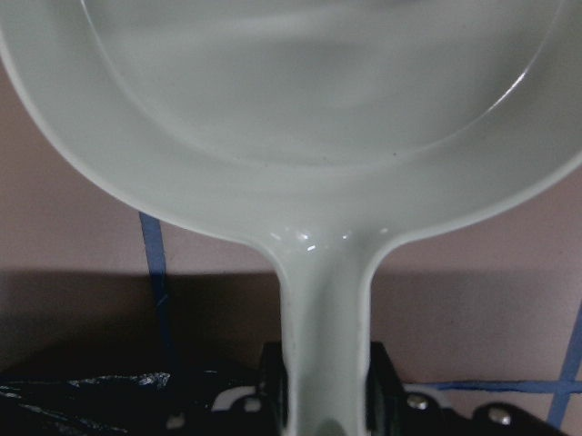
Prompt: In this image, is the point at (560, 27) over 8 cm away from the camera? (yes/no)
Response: Yes

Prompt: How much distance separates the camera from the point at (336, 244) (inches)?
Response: Roughly 6.5 in from the viewpoint.

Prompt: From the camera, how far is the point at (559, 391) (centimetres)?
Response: It's about 25.7 cm away.

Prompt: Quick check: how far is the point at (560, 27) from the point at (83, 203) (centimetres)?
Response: Close to 23.8 cm.

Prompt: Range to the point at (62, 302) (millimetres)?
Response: That's 248 mm.

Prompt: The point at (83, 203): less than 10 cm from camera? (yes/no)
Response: No

